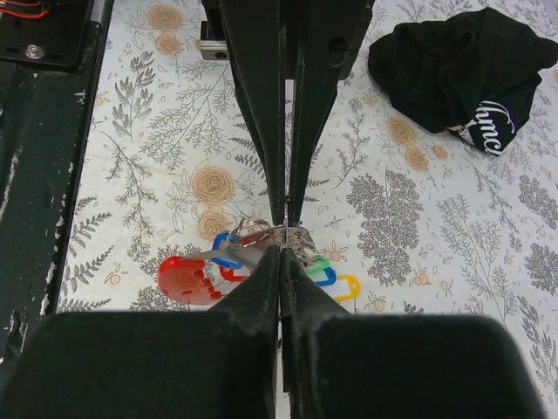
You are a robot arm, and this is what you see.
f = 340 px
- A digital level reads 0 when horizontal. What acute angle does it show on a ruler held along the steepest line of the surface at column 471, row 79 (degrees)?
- 17°.
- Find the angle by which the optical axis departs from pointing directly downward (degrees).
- 27°.
